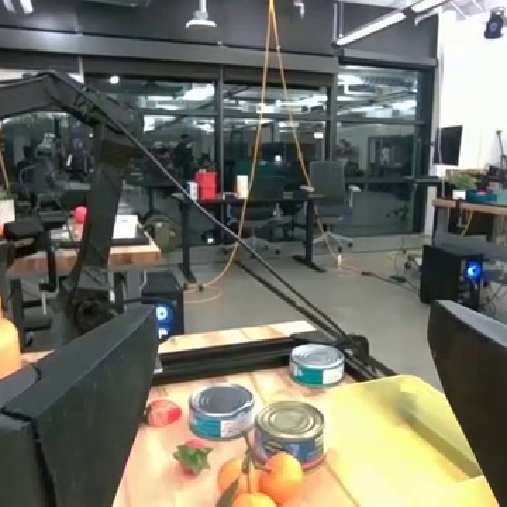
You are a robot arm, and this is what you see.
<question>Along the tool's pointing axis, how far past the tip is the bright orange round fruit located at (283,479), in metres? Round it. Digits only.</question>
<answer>0.24</answer>
